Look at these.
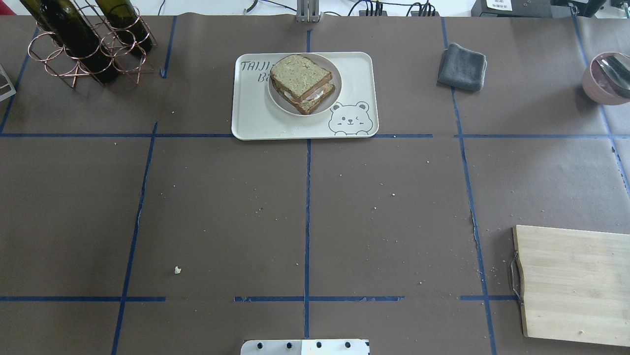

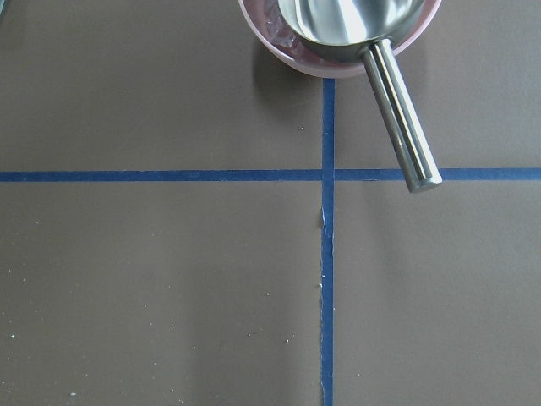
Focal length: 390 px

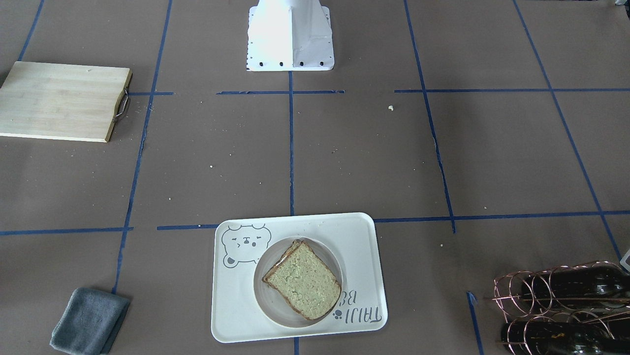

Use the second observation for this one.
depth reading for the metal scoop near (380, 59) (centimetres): 23.7
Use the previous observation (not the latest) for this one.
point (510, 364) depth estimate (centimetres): 31.3
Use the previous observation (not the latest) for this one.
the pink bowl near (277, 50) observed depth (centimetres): 27.9
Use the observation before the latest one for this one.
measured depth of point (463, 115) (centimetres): 32.6
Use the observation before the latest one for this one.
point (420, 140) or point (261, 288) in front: point (420, 140)
